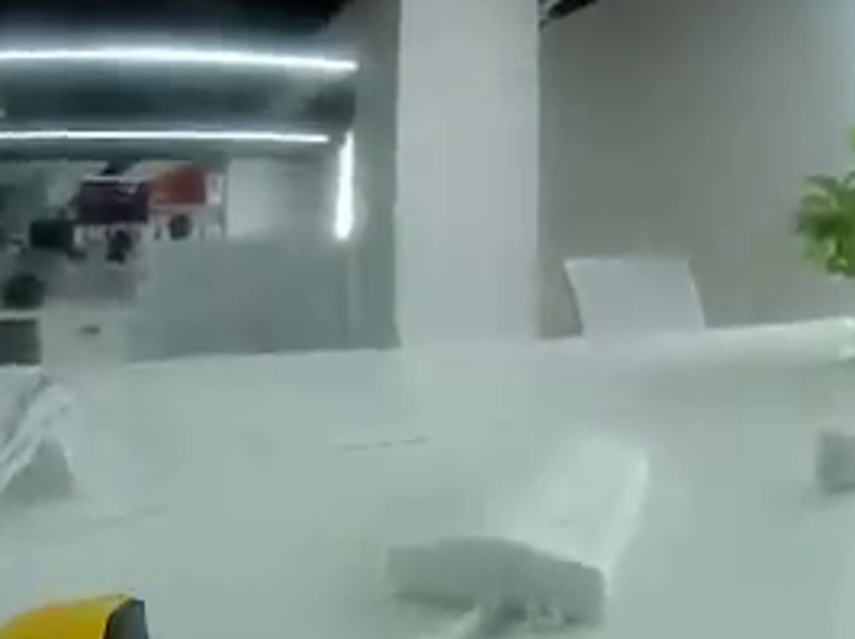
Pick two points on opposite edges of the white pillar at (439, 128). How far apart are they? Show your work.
True size ≈ 91.2 cm
Opposite edges: (355, 128), (538, 128)
Size in the image = 538 - 355 = 183 px
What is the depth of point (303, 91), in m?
4.40
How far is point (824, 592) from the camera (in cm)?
25.6
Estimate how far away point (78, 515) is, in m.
0.31
